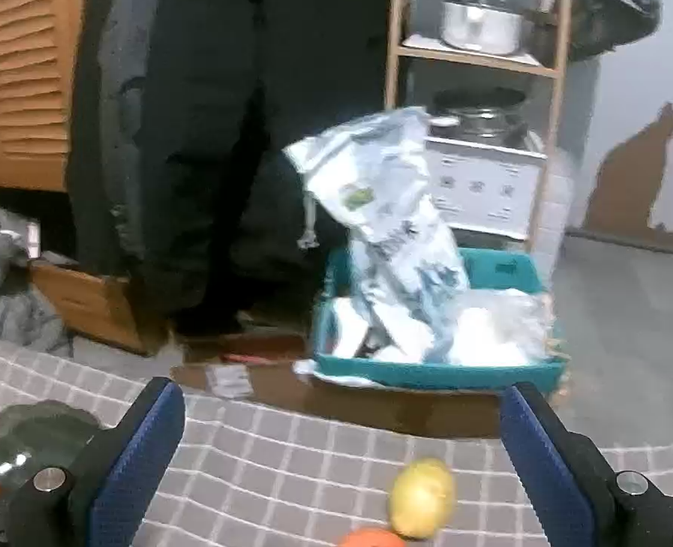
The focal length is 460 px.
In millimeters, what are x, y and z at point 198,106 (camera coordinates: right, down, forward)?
(-185, -221, 572)

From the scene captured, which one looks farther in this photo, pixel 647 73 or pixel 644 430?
pixel 647 73

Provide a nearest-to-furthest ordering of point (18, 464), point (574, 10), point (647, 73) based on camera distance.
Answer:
point (18, 464) < point (574, 10) < point (647, 73)

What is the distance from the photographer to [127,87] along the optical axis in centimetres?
58.2

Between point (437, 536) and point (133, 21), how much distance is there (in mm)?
739

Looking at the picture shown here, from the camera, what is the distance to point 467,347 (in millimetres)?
619

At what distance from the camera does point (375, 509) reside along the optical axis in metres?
0.40

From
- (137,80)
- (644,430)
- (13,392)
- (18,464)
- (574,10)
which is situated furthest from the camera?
(644,430)

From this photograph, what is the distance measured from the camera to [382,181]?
2.105ft

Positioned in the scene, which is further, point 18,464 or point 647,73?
point 647,73

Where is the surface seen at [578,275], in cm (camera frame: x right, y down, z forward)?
(80.5, 0.8, 139.3)

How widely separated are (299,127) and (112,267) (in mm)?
413

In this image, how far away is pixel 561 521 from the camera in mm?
73

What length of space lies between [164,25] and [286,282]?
0.45m

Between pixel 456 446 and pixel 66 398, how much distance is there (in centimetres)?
45.3

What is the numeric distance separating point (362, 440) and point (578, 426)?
710mm

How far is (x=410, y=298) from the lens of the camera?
2.148 feet

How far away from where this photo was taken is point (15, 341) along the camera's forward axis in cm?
87.2

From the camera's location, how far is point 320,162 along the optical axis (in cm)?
57.4

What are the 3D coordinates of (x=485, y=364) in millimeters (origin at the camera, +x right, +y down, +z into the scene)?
(203, 125, 604)

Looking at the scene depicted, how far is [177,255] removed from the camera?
671 millimetres

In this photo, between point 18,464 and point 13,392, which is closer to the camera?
point 18,464

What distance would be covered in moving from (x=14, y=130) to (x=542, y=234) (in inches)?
50.80
